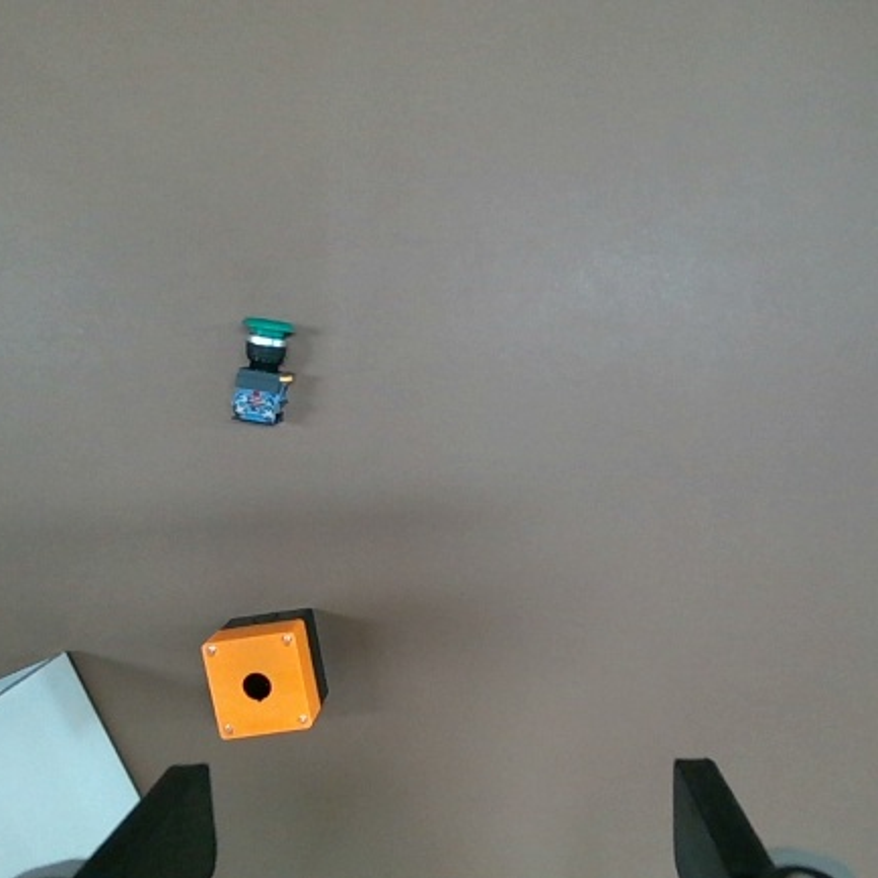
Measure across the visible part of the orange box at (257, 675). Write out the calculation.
Physical size: about 8.5 cm
Edges: (209, 684), (321, 665)
Size in pixels = sqrt((321 - 209)^2 + (684 - 665)^2) = 114 px
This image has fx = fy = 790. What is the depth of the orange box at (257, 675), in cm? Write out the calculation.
Depth = focal length * physical size / size in pixels = 790 * 8.5 / 114 = 58.9 cm
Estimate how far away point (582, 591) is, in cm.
64.4
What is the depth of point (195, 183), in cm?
59.9
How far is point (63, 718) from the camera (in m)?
0.612
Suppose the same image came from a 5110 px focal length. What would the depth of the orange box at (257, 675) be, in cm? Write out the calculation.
Depth = focal length * physical size / size in pixels = 5110 * 8.5 / 114 = 381.0 cm
